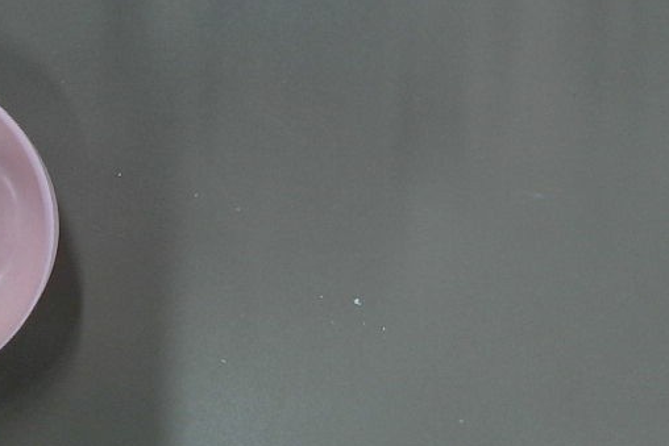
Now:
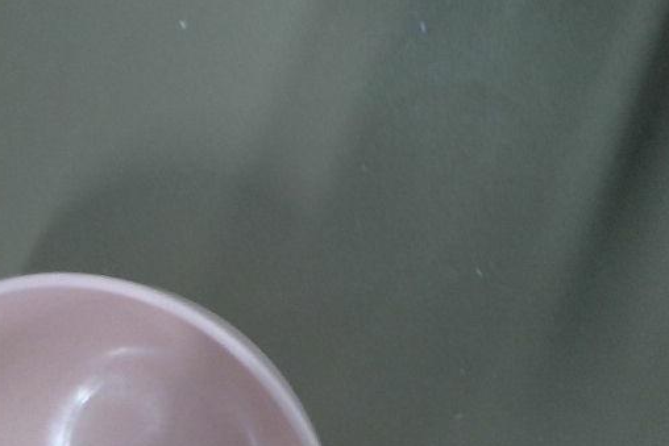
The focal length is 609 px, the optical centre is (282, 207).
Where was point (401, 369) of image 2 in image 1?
[13, 65]
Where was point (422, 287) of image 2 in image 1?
[8, 5]
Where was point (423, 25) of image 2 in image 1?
out of view
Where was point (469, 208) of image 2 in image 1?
out of view
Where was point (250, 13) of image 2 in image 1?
out of view
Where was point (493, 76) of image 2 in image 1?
out of view
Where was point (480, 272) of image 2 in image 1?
out of view
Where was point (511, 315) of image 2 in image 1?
[74, 2]
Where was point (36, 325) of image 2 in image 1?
out of view
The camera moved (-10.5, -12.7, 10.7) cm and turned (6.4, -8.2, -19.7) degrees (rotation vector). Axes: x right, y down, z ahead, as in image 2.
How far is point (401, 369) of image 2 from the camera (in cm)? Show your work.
In image 1: (13, 65)
Lens distortion: small
With the camera's turn undone = (13, 65) rotated by (-6.4, 8.2, 19.7) degrees = (162, 77)
Disparity in y = 77 - 369 = -292 px
Pixels from centre = 77 - 207 = -130 px
Depth = (focal length * move down - pixels from centre * move ahead) / disparity = (609 * (-12.7) - (-130) * 10.7) / (-292) = (-7734.3 - (-1391)) / (-292) = -6343.3 / (-292) = 21.7 cm
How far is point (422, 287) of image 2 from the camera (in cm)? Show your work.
In image 1: (8, 5)
Lens distortion: small
With the camera's turn undone = (8, 5) rotated by (-6.4, 8.2, 19.7) degrees = (178, 25)
Disparity in y = 25 - 287 = -262 px
Pixels from centre = 25 - 207 = -182 px
Depth = (focal length * move down - pixels from centre * move ahead) / disparity = (609 * (-12.7) - (-182) * 10.7) / (-262) = (-7734.3 - (-1947.4)) / (-262) = -5786.9 / (-262) = 22.1 cm
